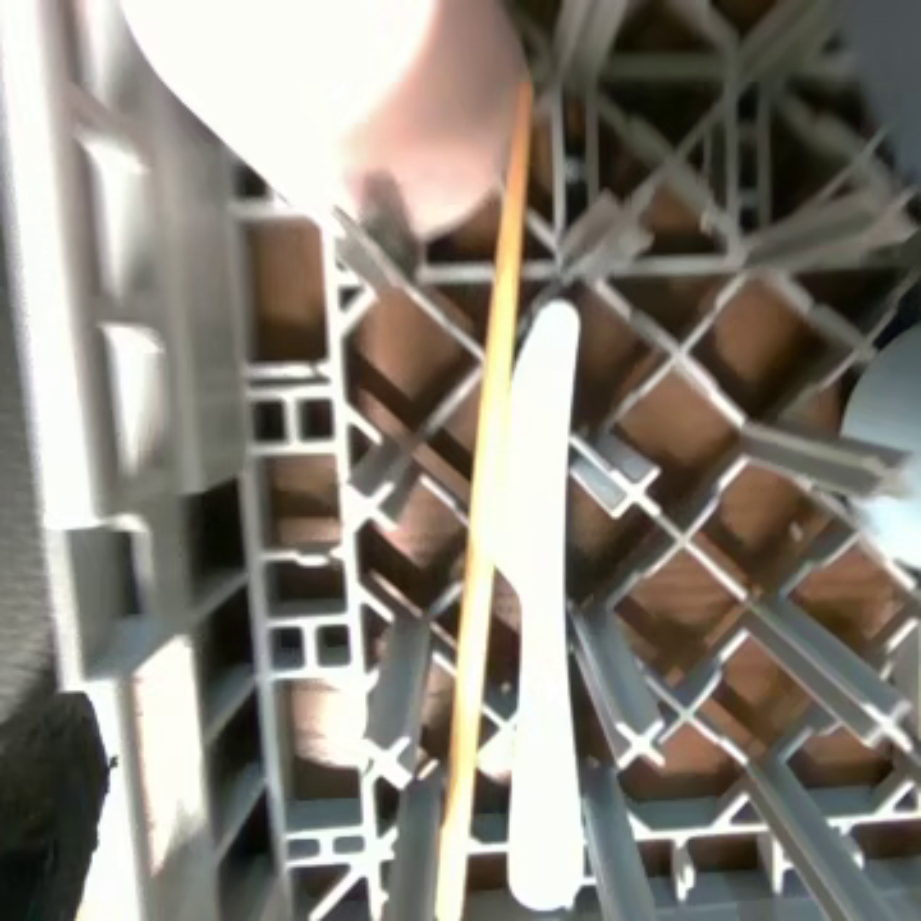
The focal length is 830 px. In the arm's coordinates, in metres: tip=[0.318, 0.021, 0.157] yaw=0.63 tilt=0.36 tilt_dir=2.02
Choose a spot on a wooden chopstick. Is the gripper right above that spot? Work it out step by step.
Wooden chopstick: at (512, 218)
Going straight down, the gripper lands at: (495, 565)
Offset right in the image ≈ 0.005 m
Offset up in the image ≈ 0.087 m
Image right, in the arm's axes = (cos(yaw), sin(yaw)) = (cos(0.63), sin(0.63)) = (0.808, 0.589)
Image up, in the arm's axes = (-sin(yaw), cos(yaw)) = (-0.589, 0.808)
Move = offset right × image right + offset up × image up = 0.005 × (0.808, 0.589) + 0.087 × (-0.589, 0.808) = (-0.047, 0.073) m
Goal = tip + move = (0.318, 0.021) + (-0.047, 0.073) = (0.271, 0.094) m
Distance to move = √((-0.047)² + 0.073²) = 0.087 m
Lined up (within 0.02 m)? 0.087 ≥ 0.02, so no
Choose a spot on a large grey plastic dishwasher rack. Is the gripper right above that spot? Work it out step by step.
Large grey plastic dishwasher rack: at (170, 418)
Going straight down, the gripper lands at: (495, 565)
Offset right in the image ≈ -0.075 m
Offset up in the image ≈ 0.037 m
Image right, in the arm's axes = (cos(yaw), sin(yaw)) = (cos(0.63), sin(0.63)) = (0.808, 0.589)
Image up, in the arm's axes = (-sin(yaw), cos(yaw)) = (-0.589, 0.808)
Move = offset right × image right + offset up × image up = -0.075 × (0.808, 0.589) + 0.037 × (-0.589, 0.808) = (-0.082, -0.014) m
Goal = tip + move = (0.318, 0.021) + (-0.082, -0.014) = (0.236, 0.007) m
Distance to move = √((-0.082)² + (-0.014)²) = 0.083 m
Lined up (within 0.02 m)? 0.083 ≥ 0.02, so no
